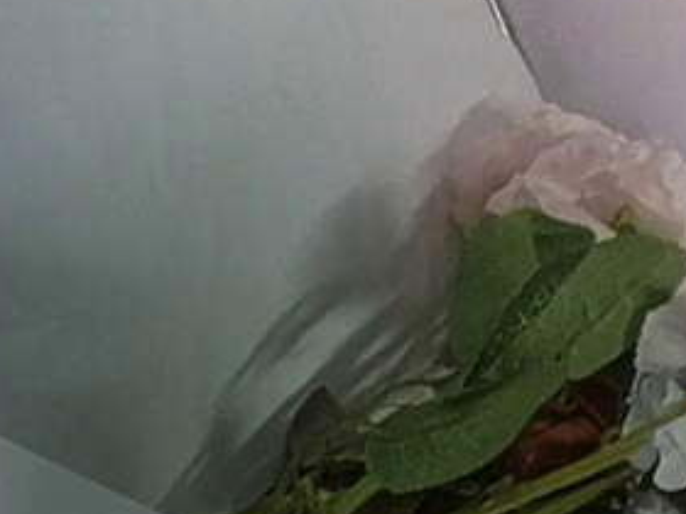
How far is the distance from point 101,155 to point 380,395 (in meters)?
0.110

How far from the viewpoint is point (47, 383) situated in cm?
16.7

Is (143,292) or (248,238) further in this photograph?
(248,238)

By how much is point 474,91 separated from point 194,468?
0.192m

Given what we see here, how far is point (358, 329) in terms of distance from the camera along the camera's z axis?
0.803ft

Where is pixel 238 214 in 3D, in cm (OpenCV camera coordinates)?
(-2.7, -1.1, 21.6)

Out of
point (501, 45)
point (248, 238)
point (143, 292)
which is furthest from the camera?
point (501, 45)

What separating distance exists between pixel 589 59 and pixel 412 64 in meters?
0.128

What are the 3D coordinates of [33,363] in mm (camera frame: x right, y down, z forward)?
(-64, 22, 164)

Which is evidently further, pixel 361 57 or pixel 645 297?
pixel 361 57

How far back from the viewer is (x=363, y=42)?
0.273m

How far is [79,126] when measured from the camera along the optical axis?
0.184 m

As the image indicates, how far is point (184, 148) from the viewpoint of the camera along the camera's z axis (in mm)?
206

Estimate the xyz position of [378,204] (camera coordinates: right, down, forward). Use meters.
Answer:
(0.011, -0.016, 0.262)

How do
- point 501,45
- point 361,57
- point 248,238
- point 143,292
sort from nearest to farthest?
point 143,292, point 248,238, point 361,57, point 501,45

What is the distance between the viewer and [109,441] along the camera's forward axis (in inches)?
6.92

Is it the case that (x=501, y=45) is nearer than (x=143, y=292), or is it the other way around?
(x=143, y=292)

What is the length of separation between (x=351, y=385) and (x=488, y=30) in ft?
0.579

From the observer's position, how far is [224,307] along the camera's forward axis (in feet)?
0.681

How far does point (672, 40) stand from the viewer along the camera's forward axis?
35.2 centimetres

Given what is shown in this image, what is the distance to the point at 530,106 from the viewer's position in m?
0.356

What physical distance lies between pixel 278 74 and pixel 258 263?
57 millimetres

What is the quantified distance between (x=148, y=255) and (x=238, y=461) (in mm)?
56
